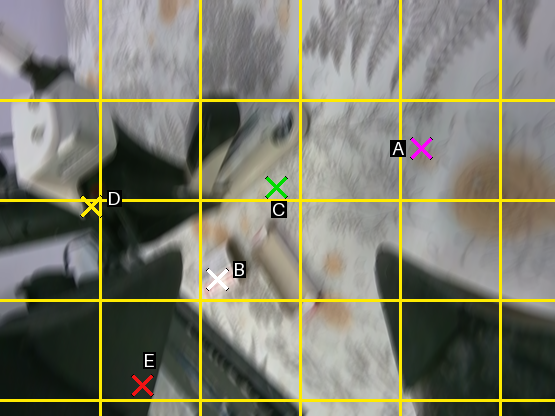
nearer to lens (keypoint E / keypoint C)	keypoint E
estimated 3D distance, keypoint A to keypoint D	8.1 inches
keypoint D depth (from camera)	8.4 inches
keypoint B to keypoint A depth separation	5.7 inches
